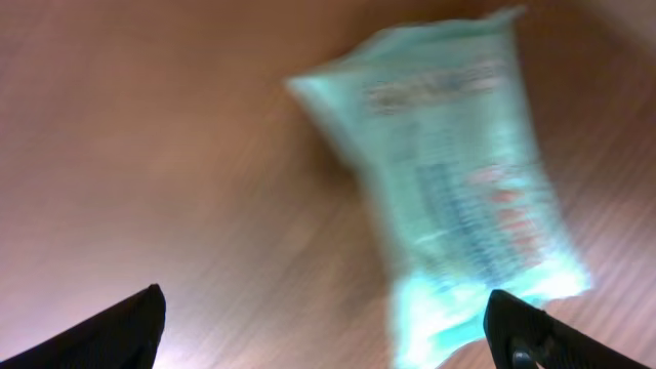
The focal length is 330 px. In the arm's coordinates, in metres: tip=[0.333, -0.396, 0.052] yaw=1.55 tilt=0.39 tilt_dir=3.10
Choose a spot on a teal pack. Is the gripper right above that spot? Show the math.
Teal pack: at (417, 107)
Spot straight below the gripper: (324, 254)
Gap right in the picture ≈ 0.035 m
Gap up in the picture ≈ 0.063 m
Picture right, in the arm's axes = (cos(yaw), sin(yaw)) = (cos(1.55), sin(1.55)) = (0.021, 1.000)
Picture up, in the arm's axes = (-sin(yaw), cos(yaw)) = (-1.000, 0.021)
Move = gap right × picture right + gap up × picture up = 0.035 × (0.021, 1.000) + 0.063 × (-1.000, 0.021) = (-0.062, 0.036) m
Goal = tip + move = (0.333, -0.396) + (-0.062, 0.036) = (0.271, -0.360) m
Length of the move = √((-0.062)² + 0.036²) = 0.072 m
Lined up (within 0.02 m)? 0.072 ≥ 0.02, so no
